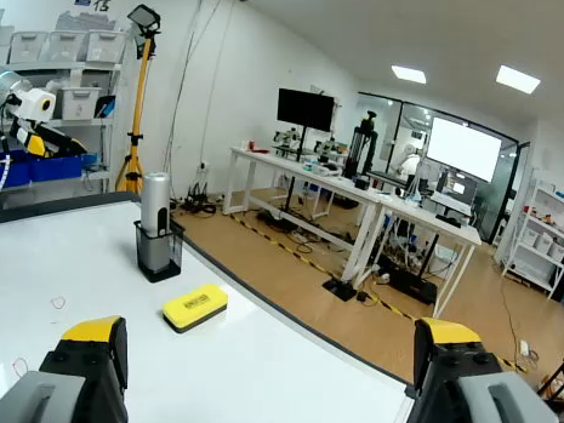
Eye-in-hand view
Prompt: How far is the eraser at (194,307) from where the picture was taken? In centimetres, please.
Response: 36

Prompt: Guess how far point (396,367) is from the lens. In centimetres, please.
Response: 119

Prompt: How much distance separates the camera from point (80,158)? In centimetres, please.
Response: 139

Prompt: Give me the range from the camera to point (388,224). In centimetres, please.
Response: 230

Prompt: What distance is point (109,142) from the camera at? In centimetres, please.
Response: 161

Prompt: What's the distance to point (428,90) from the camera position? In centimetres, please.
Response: 424

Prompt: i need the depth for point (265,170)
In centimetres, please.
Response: 385

